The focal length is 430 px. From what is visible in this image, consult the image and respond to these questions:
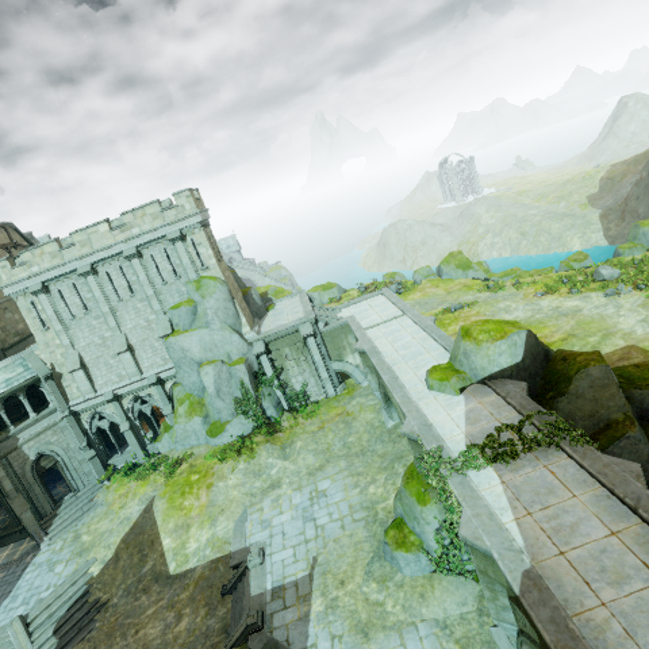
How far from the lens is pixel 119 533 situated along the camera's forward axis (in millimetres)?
24970

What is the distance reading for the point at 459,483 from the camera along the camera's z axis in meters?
13.8

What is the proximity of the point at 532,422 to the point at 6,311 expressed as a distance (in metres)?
36.3

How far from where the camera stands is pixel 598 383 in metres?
16.9

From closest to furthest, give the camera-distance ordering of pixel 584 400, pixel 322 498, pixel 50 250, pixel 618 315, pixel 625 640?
pixel 625 640, pixel 584 400, pixel 322 498, pixel 50 250, pixel 618 315

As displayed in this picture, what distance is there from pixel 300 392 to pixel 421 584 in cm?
1622

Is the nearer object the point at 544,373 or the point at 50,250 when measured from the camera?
the point at 544,373

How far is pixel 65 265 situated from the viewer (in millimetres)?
27341

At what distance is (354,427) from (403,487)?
986 centimetres

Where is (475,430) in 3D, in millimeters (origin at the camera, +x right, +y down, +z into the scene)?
(5266, 3649, 16027)

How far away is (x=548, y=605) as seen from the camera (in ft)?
32.7

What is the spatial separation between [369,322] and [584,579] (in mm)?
19992

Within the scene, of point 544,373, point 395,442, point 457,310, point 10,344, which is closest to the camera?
point 544,373

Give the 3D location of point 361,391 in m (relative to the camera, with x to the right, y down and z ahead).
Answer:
(2.51, 4.52, 31.07)

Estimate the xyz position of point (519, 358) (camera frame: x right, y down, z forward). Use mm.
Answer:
(7736, 1273, 17914)

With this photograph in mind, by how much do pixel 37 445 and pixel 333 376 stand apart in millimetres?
20302

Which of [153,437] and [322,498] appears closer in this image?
[322,498]

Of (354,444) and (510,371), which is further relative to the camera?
(354,444)

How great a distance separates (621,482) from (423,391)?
27.0ft

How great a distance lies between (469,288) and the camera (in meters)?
41.9

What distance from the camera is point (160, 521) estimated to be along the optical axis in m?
24.9

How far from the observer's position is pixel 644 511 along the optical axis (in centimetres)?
1109

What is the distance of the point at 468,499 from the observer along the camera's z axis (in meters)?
13.1
